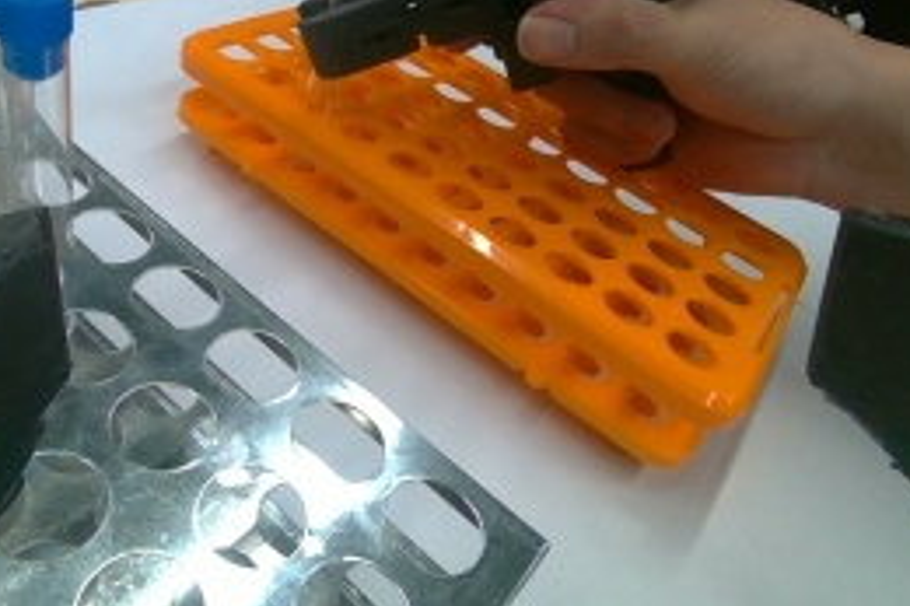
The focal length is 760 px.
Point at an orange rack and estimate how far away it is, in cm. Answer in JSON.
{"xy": [617, 281], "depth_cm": 25.3}
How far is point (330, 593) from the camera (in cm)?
12.2
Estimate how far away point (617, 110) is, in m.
0.280
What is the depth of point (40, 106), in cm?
15.8
